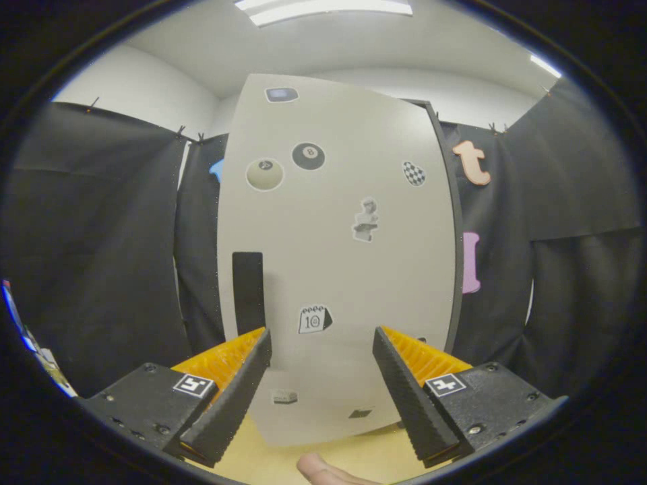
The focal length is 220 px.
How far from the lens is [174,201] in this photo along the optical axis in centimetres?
93.9

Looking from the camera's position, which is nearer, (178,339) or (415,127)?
(415,127)

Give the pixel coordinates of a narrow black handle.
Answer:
(248, 292)

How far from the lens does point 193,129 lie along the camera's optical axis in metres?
1.29

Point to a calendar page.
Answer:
(313,319)

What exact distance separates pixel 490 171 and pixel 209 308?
1.52 metres

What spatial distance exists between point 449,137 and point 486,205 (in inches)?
16.65

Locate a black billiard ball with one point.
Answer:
[309,157]

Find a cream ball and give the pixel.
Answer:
(264, 175)

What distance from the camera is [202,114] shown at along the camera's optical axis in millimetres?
1369

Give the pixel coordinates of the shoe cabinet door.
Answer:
[338, 270]

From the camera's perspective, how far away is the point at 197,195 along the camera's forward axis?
966mm

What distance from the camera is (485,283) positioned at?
790 millimetres

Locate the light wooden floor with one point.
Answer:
[256, 459]

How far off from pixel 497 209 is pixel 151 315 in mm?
1705

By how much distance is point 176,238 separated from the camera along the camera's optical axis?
0.94 meters

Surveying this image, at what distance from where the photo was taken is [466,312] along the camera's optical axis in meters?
0.80

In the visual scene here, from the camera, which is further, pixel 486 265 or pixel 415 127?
pixel 486 265

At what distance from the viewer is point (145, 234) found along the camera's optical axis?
30.85 inches

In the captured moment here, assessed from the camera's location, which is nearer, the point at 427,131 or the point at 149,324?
the point at 427,131

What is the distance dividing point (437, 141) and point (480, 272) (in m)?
0.77

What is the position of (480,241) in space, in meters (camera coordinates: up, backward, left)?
(0.014, -0.805, -0.701)

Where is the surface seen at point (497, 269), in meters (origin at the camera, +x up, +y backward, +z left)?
(-0.128, -0.779, -0.800)
